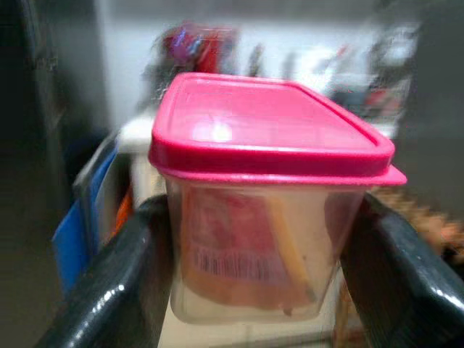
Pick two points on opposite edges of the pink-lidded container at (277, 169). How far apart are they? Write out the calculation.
True span ≈ 10.4 cm
Endpoints: (277, 80), (277, 320)
Span in pixels = 320 − 80 = 240 px
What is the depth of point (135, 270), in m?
0.060
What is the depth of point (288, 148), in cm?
6.4
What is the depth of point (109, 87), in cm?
102.0
